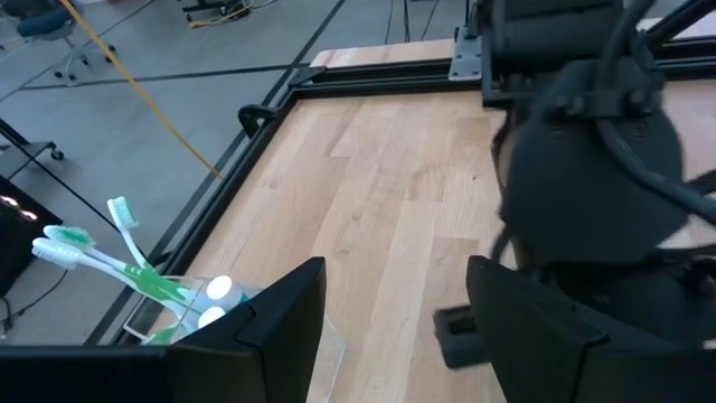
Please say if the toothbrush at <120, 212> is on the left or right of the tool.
left

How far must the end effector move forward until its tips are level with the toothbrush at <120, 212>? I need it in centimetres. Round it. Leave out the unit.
21

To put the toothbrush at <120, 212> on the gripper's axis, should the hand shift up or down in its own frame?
down

